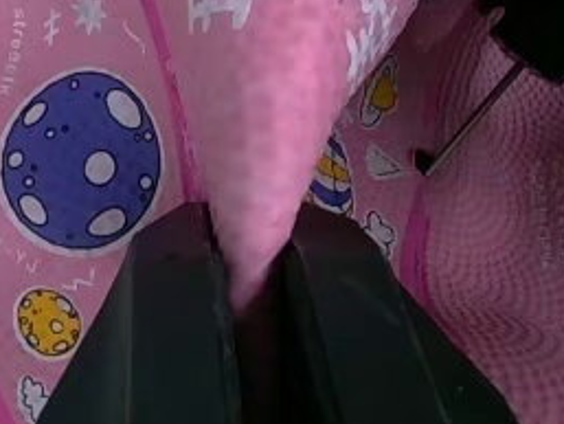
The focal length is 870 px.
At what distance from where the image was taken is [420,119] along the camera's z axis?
17.3cm

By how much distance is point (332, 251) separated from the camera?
0.259ft

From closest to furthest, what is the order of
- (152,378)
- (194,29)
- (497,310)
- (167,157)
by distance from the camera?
(152,378)
(194,29)
(167,157)
(497,310)

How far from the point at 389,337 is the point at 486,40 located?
117mm

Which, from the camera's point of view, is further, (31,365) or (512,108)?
(512,108)

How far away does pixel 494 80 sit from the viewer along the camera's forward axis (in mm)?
177

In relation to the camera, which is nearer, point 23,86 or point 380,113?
point 23,86

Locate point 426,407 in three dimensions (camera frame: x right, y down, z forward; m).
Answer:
(0.010, 0.014, 0.066)

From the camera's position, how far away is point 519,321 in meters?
0.147

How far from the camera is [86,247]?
117mm

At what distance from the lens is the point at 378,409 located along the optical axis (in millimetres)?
65

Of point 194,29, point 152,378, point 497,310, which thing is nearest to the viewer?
point 152,378

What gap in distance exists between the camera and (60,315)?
11.9 cm

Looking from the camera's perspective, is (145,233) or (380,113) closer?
(145,233)

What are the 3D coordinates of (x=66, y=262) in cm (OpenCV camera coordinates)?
(-3.0, 0.7, 11.9)

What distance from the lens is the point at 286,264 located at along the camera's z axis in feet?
0.258

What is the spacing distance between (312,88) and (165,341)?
28 millimetres

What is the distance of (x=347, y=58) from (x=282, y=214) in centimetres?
1.8

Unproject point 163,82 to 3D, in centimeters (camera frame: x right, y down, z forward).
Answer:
(-1.5, -1.6, 10.6)

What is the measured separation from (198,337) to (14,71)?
7.0cm

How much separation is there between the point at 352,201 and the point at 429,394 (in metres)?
0.084

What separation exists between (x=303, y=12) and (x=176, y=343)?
0.112 feet

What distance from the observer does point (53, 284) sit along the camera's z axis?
120 mm
